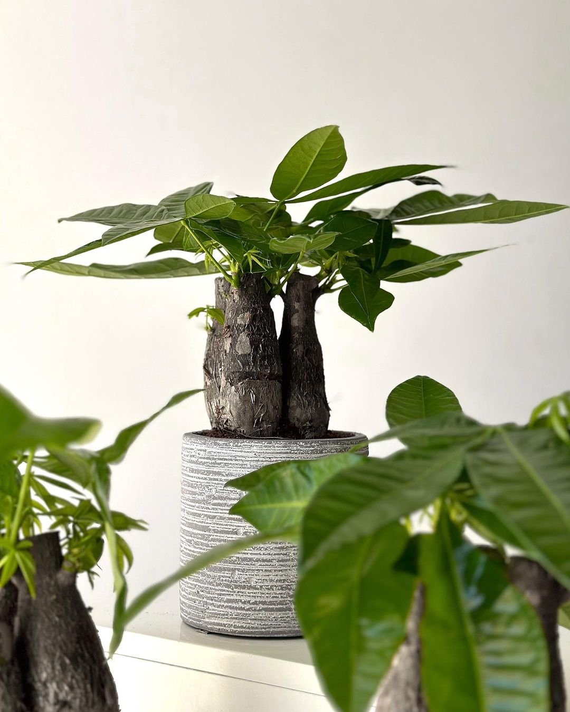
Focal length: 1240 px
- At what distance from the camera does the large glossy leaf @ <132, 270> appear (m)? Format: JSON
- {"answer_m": 1.026}
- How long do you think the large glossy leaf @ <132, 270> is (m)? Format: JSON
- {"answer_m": 0.165}
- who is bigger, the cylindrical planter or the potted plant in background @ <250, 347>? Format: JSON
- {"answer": "potted plant in background"}
